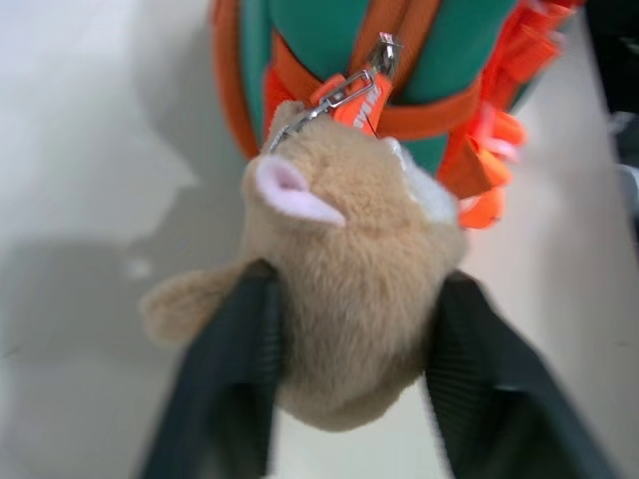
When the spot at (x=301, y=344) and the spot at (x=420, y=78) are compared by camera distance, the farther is the spot at (x=420, y=78).
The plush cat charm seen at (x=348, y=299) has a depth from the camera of 7.5 centimeters.
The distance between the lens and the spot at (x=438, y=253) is 8.1 centimeters.
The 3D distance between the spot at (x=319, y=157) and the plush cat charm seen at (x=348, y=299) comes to 3.5 centimeters.
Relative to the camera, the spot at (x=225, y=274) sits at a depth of 9.2 centimeters.
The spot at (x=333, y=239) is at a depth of 7.8 centimeters.
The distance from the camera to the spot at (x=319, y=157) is 9.1 centimeters.
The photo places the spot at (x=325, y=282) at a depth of 7.7 centimeters.
